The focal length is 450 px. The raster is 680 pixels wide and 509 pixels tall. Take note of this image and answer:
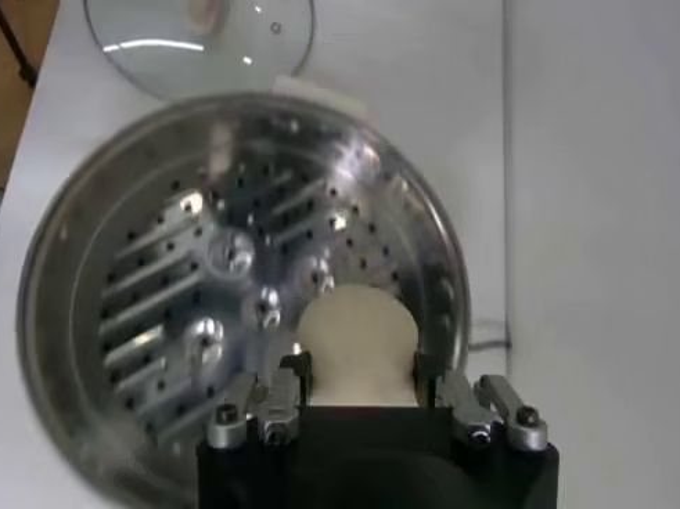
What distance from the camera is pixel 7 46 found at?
4.074 ft

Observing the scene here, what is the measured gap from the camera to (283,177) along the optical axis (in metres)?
0.39

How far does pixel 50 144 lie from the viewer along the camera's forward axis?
51.1 centimetres

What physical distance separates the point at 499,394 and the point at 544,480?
0.04 metres

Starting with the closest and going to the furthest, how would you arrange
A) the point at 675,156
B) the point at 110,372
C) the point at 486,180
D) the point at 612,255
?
1. the point at 110,372
2. the point at 675,156
3. the point at 612,255
4. the point at 486,180

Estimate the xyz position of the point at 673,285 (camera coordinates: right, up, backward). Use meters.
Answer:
(0.267, -0.025, -0.359)

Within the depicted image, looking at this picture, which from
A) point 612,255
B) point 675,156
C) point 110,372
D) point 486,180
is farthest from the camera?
point 486,180

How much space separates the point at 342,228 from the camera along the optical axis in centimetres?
39.6

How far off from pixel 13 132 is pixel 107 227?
1122mm

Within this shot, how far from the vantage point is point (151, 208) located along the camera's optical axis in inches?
14.58

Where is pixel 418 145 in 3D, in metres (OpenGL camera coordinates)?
(0.105, 0.145, -0.605)

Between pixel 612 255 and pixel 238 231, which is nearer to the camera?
pixel 238 231

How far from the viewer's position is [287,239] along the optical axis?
384 millimetres

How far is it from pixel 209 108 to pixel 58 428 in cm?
22.8

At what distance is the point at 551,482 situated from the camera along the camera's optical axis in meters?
0.14

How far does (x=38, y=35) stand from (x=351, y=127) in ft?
4.47

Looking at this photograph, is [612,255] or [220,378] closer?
[220,378]

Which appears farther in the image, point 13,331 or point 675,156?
point 13,331

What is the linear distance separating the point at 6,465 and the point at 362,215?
0.41m

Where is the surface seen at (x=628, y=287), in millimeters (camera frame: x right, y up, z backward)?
(257, -29, -401)

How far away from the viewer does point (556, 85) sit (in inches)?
21.46

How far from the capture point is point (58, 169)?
1.658 ft

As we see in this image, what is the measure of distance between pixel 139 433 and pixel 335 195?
0.24 meters
